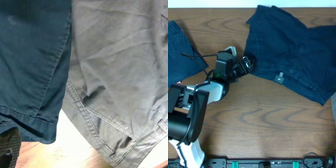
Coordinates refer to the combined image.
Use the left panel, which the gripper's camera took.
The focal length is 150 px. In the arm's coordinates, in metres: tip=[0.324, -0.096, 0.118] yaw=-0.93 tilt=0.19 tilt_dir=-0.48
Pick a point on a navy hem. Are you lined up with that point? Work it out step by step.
Navy hem: pixel (15, 115)
Spot straight below the gripper: (78, 77)
Gap right in the picture ~ -0.090 m
Gap up in the picture ~ -0.047 m
Picture right, in the arm's axes = (cos(yaw), sin(yaw)) = (cos(-0.93), sin(-0.93)) = (0.598, -0.802)
Picture up, in the arm's axes = (-sin(yaw), cos(yaw)) = (0.802, 0.598)
Move = gap right * picture right + gap up * picture up = -0.090 * (0.598, -0.802) + (-0.047) * (0.802, 0.598) = (-0.092, 0.044) m
Goal = tip + move = (0.324, -0.096) + (-0.092, 0.044) = (0.232, -0.052) m
Distance to move = sqrt((-0.092)**2 + 0.044**2) = 0.102 m
Lined up (within 0.02 m)? 0.102 >= 0.02, so no
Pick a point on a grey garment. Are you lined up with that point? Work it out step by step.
Grey garment: pixel (141, 70)
Spot straight below the gripper: (78, 77)
Gap right in the picture ~ 0.086 m
Gap up in the picture ~ 0.010 m
Picture right, in the arm's axes = (cos(yaw), sin(yaw)) = (cos(-0.93), sin(-0.93)) = (0.598, -0.802)
Picture up, in the arm's axes = (-sin(yaw), cos(yaw)) = (0.802, 0.598)
Move = gap right * picture right + gap up * picture up = 0.086 * (0.598, -0.802) + 0.010 * (0.802, 0.598) = (0.059, -0.063) m
Goal = tip + move = (0.324, -0.096) + (0.059, -0.063) = (0.383, -0.159) m
Distance to move = sqrt(0.059**2 + (-0.063)**2) = 0.086 m
Lined up (within 0.02 m)? 0.086 >= 0.02, so no
